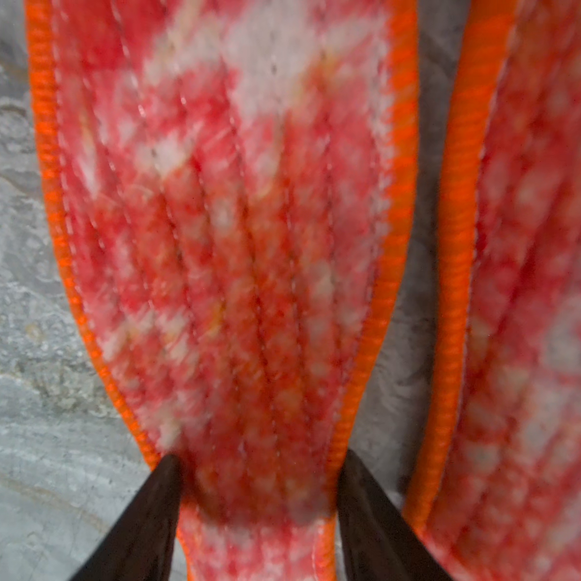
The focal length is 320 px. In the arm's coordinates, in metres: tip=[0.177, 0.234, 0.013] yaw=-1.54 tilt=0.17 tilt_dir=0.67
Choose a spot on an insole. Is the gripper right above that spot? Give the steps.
Insole: pixel (226, 117)
Where the gripper would land: (263, 471)
Offset right in the image: about -0.007 m
Offset up in the image: about 0.087 m
Image right, in the arm's axes = (cos(yaw), sin(yaw)) = (cos(-1.54), sin(-1.54)) = (0.031, -1.000)
Image up, in the arm's axes = (-sin(yaw), cos(yaw)) = (1.000, 0.031)
Move = offset right * image right + offset up * image up = -0.007 * (0.031, -1.000) + 0.087 * (1.000, 0.031) = (0.087, 0.010) m
Goal = tip + move = (0.177, 0.234) + (0.087, 0.010) = (0.264, 0.244) m
Distance to move = sqrt(0.087^2 + 0.010^2) = 0.088 m
Lined up (within 0.02 m)? 0.088 >= 0.02, so no
